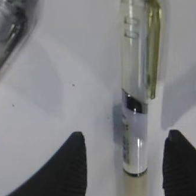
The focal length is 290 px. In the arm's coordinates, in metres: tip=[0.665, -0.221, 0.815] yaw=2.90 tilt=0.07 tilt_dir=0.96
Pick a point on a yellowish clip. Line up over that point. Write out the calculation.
Yellowish clip: at (154, 48)
Spot straight below the gripper: (123, 130)
Offset right in the image ≈ 0.012 m
Offset up in the image ≈ 0.035 m
Image right, in the arm's axes = (cos(yaw), sin(yaw)) = (cos(2.90), sin(2.90)) = (-0.971, 0.239)
Image up, in the arm's axes = (-sin(yaw), cos(yaw)) = (-0.239, -0.971)
Move = offset right × image right + offset up × image up = 0.012 × (-0.971, 0.239) + 0.035 × (-0.239, -0.971) = (-0.020, -0.031) m
Goal = tip + move = (0.665, -0.221) + (-0.020, -0.031) = (0.645, -0.252) m
Distance to move = √((-0.020)² + (-0.031)²) = 0.037 m
Lined up to begin with (within 0.02 m)? 0.037 ≥ 0.02, so no
